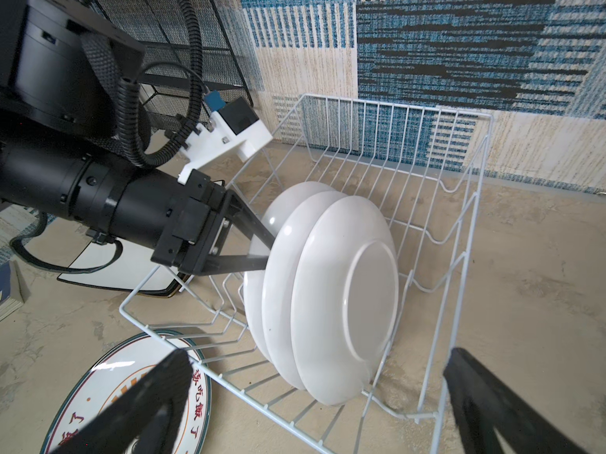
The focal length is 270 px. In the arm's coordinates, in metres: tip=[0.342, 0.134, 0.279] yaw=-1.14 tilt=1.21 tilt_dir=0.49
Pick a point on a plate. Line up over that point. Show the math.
Plate: at (345, 290)
Going straight down, the gripper lands at: (352, 436)
Gap right in the picture ≈ 0.009 m (measured in the arm's xy plane; from this camera angle, the point appears left of the landing spot)
Gap up in the picture ≈ 0.084 m
Picture right, in the arm's axes = (cos(yaw), sin(yaw)) = (cos(-1.14), sin(-1.14)) = (0.418, -0.909)
Picture up, in the arm's axes = (-sin(yaw), cos(yaw)) = (0.909, 0.418)
Move = gap right × picture right + gap up × picture up = 0.009 × (0.418, -0.909) + 0.084 × (0.909, 0.418) = (0.080, 0.027) m
Goal = tip + move = (0.342, 0.134) + (0.080, 0.027) = (0.422, 0.161) m
Length of the move = √(0.080² + 0.027²) = 0.084 m
Already lined up (within 0.02 m)? 0.084 ≥ 0.02, so no
